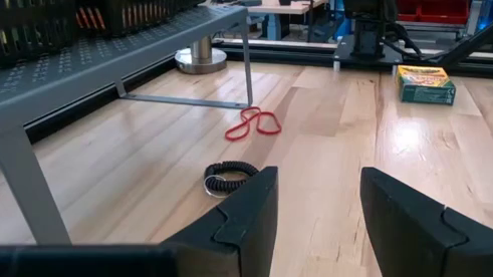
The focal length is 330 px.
> In image coordinates, must the grey perforated metal stand near <22, 92> move up or down to reach the black coil near <219, 185>?
down
> Measured from the camera, is the black coil near <219, 185> closer or farther than the grey perforated metal stand near <22, 92>?
farther
> Left or right: which way does the black coil near <219, 185> travel to reach the grey perforated metal stand near <22, 92> in this shot?
left
